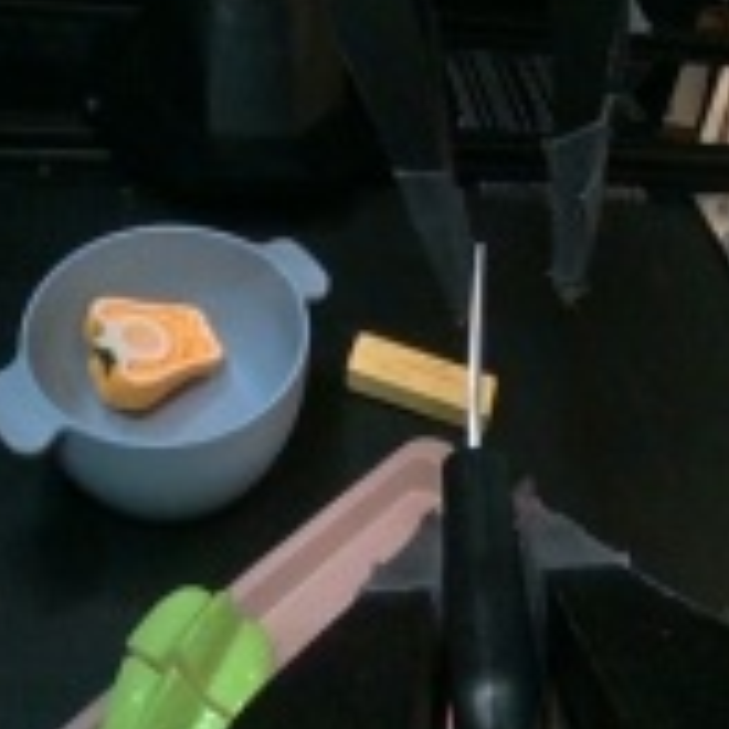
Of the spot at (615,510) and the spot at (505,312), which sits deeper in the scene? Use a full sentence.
Between the spot at (615,510) and the spot at (505,312), the greater distance from the camera belongs to the spot at (505,312).
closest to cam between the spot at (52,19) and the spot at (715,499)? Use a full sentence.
Comparing the spot at (52,19) and the spot at (715,499), the smaller distance from the camera belongs to the spot at (715,499).
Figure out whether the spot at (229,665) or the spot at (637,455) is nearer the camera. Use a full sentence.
Comparing the spot at (637,455) and the spot at (229,665), the smaller distance from the camera belongs to the spot at (229,665).
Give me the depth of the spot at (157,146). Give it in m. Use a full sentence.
The estimated depth of the spot at (157,146) from the camera is 0.538 metres.
